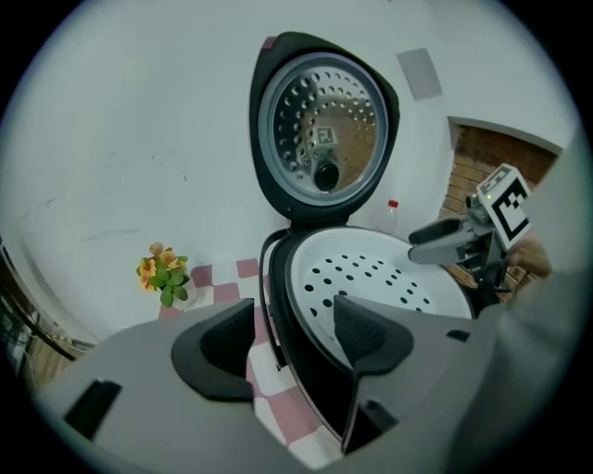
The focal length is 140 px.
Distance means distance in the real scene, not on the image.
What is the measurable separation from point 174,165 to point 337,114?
340 millimetres

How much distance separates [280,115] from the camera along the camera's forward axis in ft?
0.451

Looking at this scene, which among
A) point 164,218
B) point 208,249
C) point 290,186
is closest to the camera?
point 290,186

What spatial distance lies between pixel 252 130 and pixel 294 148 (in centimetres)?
6.2

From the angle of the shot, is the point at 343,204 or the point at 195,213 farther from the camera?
the point at 195,213

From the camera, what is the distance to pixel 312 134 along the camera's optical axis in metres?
0.167

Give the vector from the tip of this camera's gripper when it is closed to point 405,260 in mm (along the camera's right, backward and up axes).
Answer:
(160, -67, 11)

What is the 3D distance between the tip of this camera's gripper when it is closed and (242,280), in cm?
29.1

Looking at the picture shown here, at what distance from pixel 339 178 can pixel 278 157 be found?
0.115 meters

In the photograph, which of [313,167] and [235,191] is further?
[235,191]

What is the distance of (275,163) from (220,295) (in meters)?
0.317

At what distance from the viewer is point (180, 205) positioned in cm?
27.9

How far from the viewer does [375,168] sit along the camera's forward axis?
234 millimetres

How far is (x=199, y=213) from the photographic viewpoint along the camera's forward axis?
0.308 m

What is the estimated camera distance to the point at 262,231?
0.399m

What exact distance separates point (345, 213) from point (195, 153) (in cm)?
34.5

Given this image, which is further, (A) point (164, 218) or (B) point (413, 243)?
(A) point (164, 218)

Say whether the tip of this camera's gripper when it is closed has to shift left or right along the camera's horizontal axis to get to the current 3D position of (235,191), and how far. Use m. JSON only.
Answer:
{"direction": "left", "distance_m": 0.153}

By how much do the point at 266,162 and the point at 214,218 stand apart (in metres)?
0.249

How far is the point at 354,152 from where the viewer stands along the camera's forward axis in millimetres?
208

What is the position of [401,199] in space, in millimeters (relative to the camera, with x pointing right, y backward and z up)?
(528, -580, 163)

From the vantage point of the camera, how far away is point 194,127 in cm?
21.9

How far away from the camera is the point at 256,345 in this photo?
216 millimetres

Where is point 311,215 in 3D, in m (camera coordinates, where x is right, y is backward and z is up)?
(0.028, -0.228, 0.029)

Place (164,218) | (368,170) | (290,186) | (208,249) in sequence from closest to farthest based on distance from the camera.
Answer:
(290,186) → (368,170) → (164,218) → (208,249)

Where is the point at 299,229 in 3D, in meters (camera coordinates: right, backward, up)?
(0.008, -0.228, 0.006)

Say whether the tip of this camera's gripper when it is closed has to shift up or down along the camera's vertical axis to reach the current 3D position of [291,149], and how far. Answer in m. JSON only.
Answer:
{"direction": "up", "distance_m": 0.164}
